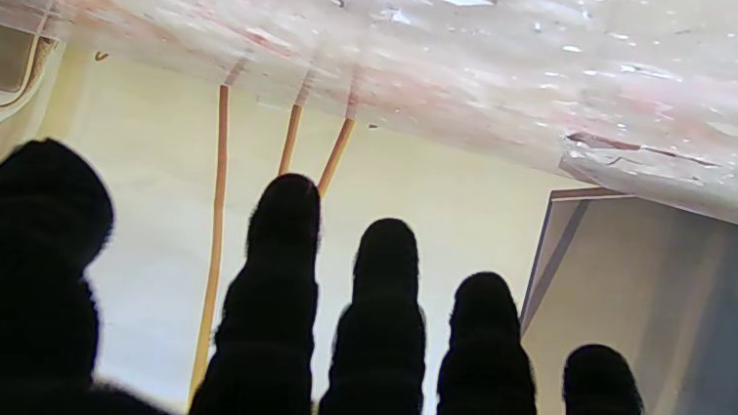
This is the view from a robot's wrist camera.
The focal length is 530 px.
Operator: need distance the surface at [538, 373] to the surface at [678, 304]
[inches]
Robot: about 6.1 inches
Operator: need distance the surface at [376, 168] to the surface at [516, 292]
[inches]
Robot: about 8.1 inches
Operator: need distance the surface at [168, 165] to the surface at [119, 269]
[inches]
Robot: about 5.5 inches
